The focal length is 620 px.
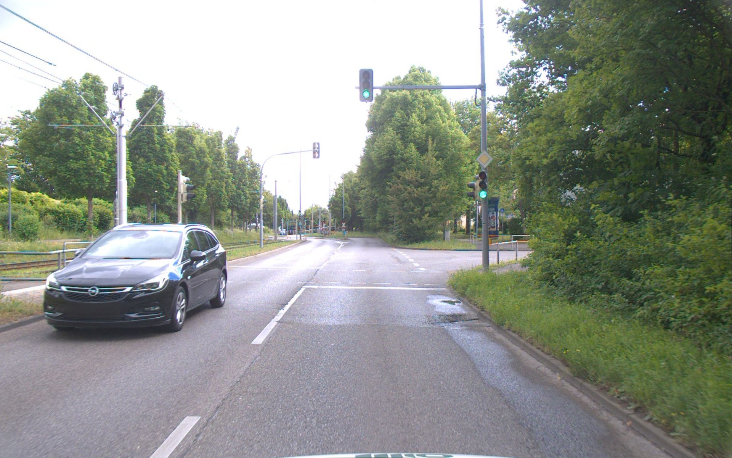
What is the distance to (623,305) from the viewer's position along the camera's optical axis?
8784 mm

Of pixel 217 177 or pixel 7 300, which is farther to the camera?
pixel 217 177

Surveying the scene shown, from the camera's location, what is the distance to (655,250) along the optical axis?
7578 mm

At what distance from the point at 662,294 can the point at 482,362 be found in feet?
9.61

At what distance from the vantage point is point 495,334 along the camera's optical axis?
8933 millimetres

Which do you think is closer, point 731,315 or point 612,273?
point 731,315

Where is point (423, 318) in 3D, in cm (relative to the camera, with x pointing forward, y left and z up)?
(1059, -89, -152)

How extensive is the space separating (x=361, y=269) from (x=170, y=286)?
1417 cm

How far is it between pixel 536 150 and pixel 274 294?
261 inches

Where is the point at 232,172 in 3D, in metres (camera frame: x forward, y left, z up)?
(75.59, 17.12, 6.21)

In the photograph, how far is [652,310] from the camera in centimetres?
702

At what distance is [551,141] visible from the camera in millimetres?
12825

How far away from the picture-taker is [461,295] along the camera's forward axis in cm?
1325

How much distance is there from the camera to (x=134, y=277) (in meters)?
8.40

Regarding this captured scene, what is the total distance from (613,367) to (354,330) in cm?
428

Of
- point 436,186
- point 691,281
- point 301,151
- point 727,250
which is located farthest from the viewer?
point 436,186

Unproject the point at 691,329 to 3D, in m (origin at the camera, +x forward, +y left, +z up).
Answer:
(6.27, -3.25, -1.01)

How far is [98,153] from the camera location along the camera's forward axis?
35.4 metres

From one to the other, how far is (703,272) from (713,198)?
1.57 metres

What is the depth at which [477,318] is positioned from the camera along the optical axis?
35.2 feet

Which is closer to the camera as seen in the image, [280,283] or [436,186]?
[280,283]

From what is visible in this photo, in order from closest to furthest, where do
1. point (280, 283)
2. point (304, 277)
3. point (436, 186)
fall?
point (280, 283) → point (304, 277) → point (436, 186)

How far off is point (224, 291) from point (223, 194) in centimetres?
5531
